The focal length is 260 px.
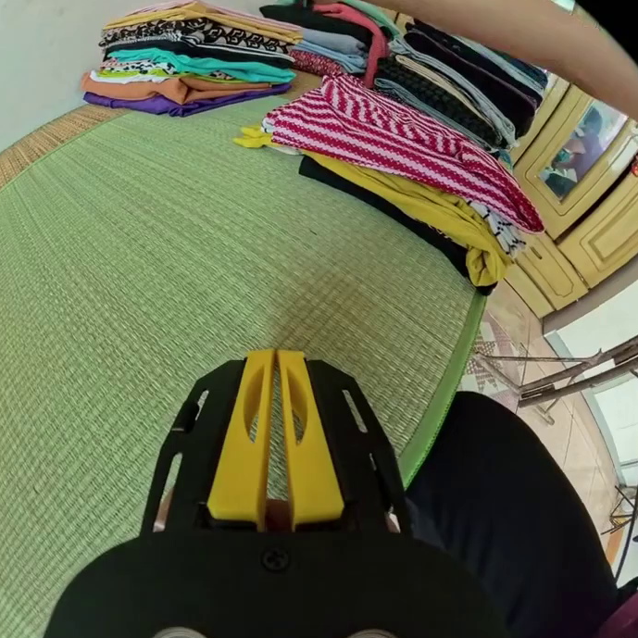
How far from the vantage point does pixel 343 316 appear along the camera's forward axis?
16.9cm

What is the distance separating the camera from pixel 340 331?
16.2 centimetres

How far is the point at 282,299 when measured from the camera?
0.167m

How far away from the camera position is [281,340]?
0.151 m

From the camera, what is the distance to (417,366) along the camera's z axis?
0.167 meters

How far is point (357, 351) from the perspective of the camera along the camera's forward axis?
0.523 ft

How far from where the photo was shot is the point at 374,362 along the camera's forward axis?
0.160 meters
